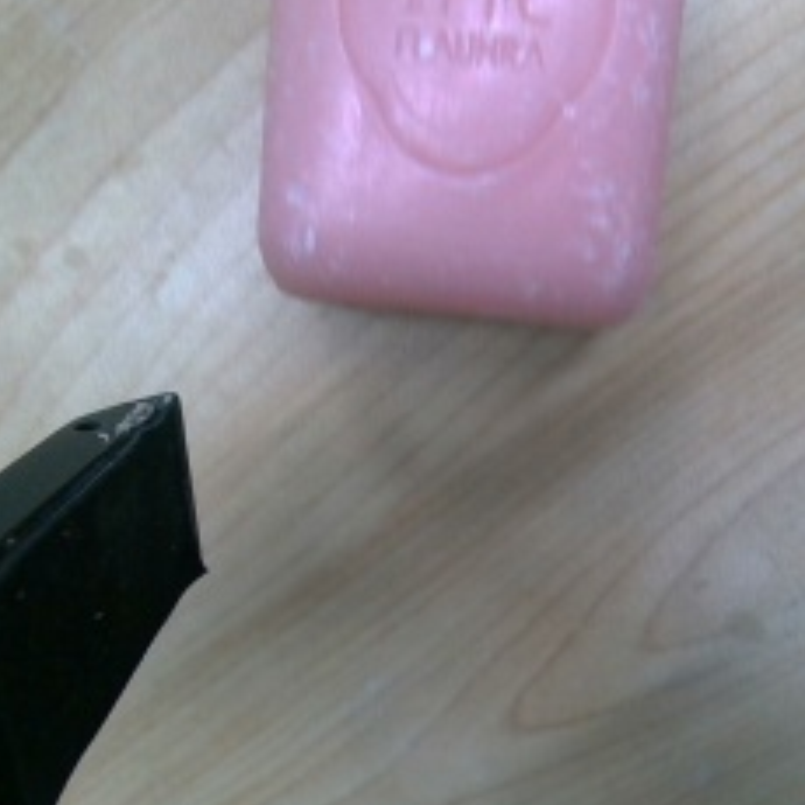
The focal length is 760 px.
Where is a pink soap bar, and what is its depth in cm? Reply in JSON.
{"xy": [467, 127], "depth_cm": 9.2}
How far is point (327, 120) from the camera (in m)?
0.093
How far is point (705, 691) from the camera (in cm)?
13.7
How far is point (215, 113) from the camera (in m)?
0.121
